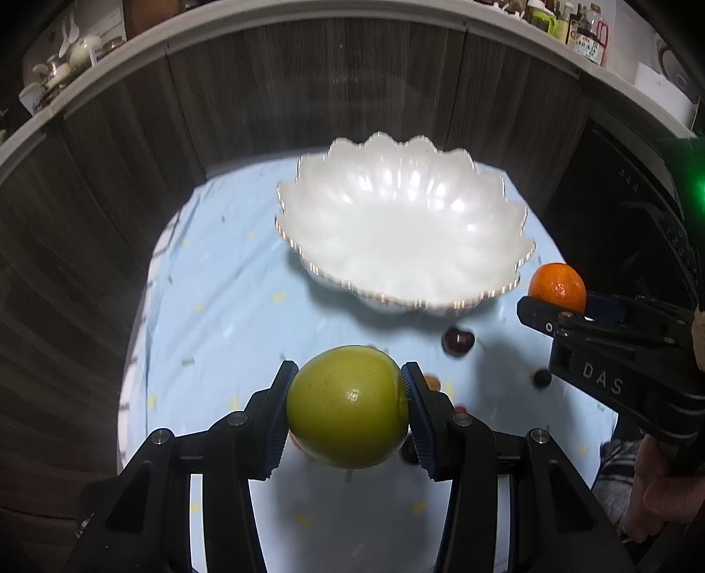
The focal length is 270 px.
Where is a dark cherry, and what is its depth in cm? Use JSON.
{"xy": [458, 340], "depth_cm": 23.2}
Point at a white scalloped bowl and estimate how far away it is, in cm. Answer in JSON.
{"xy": [405, 229], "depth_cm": 32.3}
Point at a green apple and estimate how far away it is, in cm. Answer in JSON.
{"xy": [347, 405], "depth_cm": 7.9}
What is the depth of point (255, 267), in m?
0.29
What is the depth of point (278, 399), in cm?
8.6
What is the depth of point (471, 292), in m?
0.26
